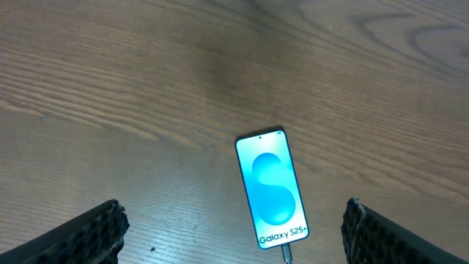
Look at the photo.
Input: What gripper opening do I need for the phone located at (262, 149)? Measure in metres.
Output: About 0.074m, judging by the image.
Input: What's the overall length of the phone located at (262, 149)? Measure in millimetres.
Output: My estimate is 161mm.
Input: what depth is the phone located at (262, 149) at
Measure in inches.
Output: I'd say 13.2in.
